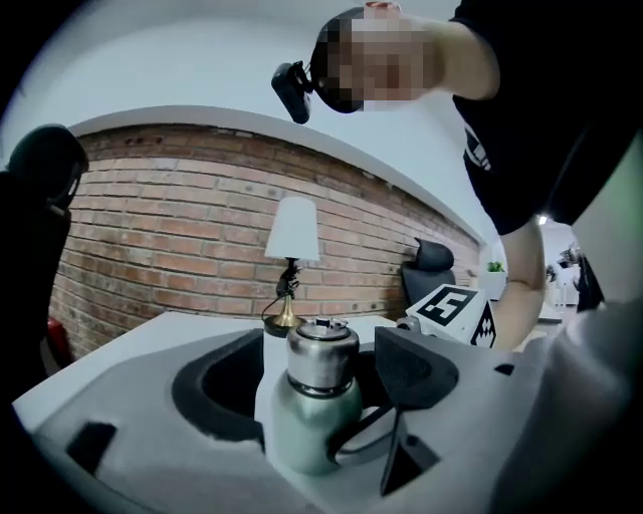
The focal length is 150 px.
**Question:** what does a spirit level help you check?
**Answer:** whether a surface is level

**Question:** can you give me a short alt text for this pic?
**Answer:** gripper around a pale green bottle

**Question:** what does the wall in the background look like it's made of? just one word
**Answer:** brick

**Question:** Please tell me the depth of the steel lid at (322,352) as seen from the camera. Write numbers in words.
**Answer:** Nine centimetres

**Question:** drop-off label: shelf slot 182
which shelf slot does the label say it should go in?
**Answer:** it should go in shelf slot 182.

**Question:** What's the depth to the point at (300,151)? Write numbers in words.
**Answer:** Fifty-nine centimetres

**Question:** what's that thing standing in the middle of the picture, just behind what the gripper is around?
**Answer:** it's a table lamp with a white shade.

